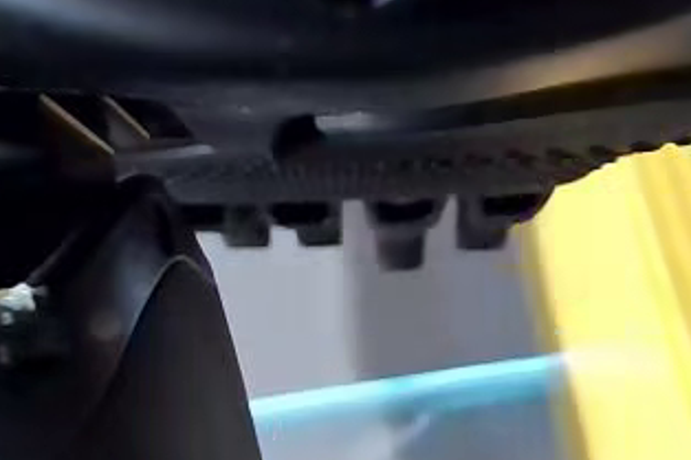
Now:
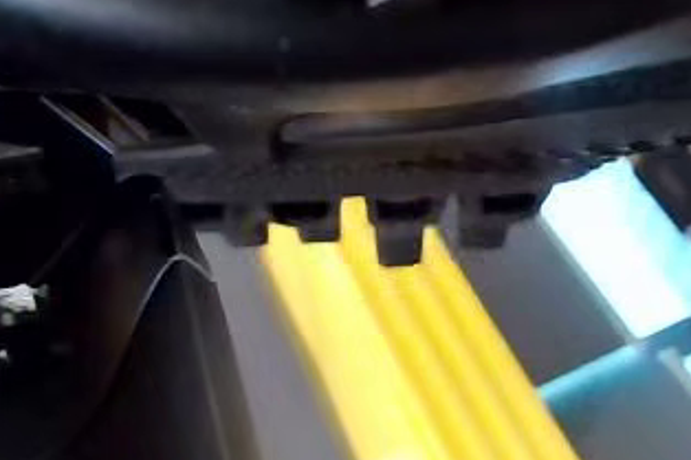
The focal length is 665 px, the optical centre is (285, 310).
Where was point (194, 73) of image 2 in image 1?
on the gripper
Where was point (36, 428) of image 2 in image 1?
on the gripper
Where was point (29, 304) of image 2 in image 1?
on the gripper
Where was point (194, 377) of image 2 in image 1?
on the gripper
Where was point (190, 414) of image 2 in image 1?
on the gripper
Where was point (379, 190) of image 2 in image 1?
on the gripper
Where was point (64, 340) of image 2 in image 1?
on the gripper
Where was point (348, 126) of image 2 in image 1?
on the gripper
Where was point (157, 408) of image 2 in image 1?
on the gripper
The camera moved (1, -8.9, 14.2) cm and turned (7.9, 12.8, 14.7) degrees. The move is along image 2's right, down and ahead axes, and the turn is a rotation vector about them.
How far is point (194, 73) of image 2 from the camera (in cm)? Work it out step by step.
Match in image 1: it moves with the camera, so can't triangulate
Estimated depth ≈ 5.5 cm
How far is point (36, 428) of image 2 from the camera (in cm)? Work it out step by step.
Match in image 1: it moves with the camera, so can't triangulate
Estimated depth ≈ 5.5 cm
